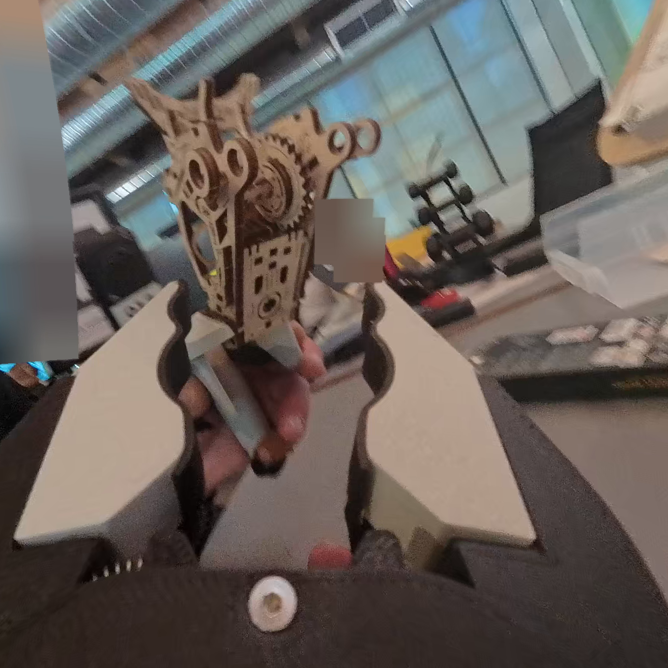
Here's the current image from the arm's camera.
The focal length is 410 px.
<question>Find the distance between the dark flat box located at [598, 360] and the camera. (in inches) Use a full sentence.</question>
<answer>The dark flat box located at [598, 360] has a depth from the camera of 13.3 in.</answer>
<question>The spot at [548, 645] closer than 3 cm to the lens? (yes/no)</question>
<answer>no</answer>
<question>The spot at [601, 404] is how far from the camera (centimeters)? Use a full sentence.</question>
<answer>The camera is separated from the spot at [601, 404] by 33.2 cm.</answer>
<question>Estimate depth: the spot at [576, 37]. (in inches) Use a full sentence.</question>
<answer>Measured from the camera, the spot at [576, 37] is 168.2 in away.</answer>
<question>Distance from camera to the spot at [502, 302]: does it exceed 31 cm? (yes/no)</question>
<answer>yes</answer>
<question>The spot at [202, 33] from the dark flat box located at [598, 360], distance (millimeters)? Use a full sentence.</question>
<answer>The straight-line distance between the spot at [202, 33] and the dark flat box located at [598, 360] is 3557 mm.</answer>
